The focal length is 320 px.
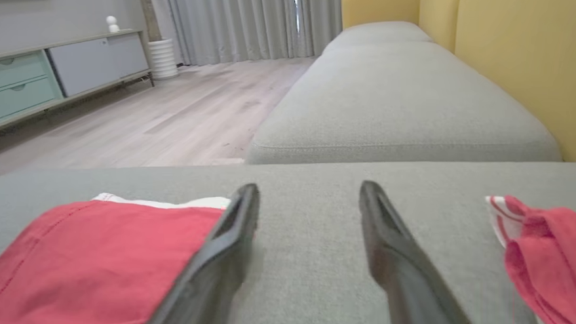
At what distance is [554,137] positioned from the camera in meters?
0.519

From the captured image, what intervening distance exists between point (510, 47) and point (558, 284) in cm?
80.2

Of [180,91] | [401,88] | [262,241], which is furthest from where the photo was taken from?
[180,91]

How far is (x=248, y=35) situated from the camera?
3.672 metres

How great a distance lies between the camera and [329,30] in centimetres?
344.2

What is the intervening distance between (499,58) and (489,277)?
2.769 ft

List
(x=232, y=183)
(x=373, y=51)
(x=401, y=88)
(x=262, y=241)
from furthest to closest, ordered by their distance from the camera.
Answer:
(x=373, y=51), (x=401, y=88), (x=232, y=183), (x=262, y=241)

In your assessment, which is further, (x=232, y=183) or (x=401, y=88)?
(x=401, y=88)

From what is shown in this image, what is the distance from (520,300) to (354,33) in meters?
1.997

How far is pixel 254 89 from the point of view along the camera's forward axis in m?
2.454

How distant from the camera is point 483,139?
0.509 m

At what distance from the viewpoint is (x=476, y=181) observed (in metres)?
0.334

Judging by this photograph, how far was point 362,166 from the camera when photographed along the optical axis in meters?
0.406

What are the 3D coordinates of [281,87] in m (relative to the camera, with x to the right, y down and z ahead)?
(-0.047, -0.555, 2.433)

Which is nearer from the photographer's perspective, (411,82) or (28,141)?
(411,82)

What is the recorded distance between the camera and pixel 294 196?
0.340 m

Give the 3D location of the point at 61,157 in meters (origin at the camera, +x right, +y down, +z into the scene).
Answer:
(-1.127, -0.021, 1.656)

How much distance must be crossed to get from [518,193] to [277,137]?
1.336ft

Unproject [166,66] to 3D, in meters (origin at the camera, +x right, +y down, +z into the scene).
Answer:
(-1.196, -0.938, 3.257)

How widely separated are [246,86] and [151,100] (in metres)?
0.721

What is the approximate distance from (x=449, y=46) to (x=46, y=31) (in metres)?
2.698

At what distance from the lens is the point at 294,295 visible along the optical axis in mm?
220
